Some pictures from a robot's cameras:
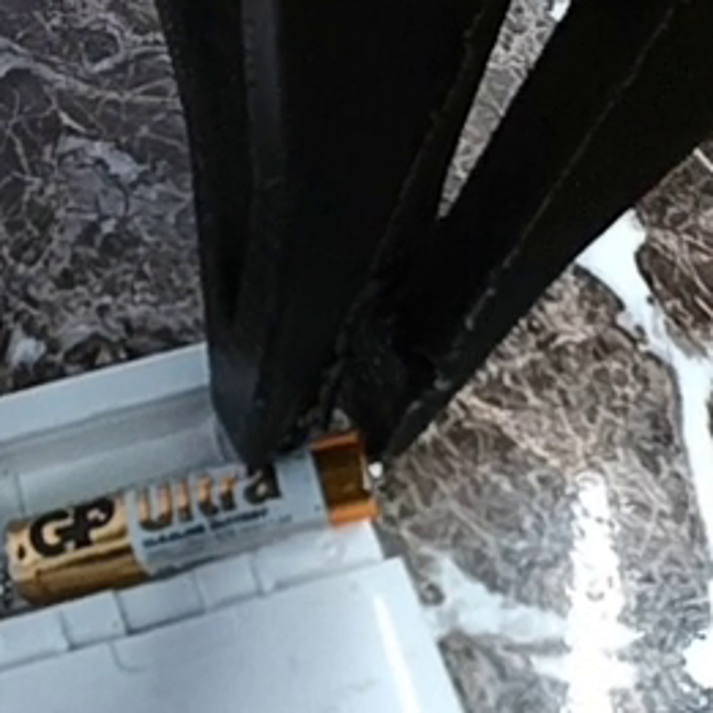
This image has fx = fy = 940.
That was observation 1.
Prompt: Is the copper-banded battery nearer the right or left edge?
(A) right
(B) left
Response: (B)

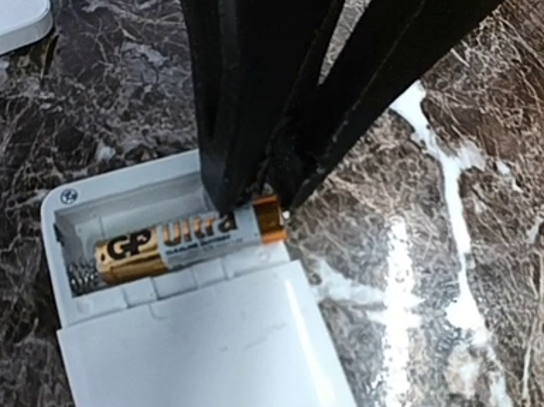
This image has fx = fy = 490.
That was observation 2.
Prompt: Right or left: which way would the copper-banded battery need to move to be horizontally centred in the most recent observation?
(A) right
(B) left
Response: (A)

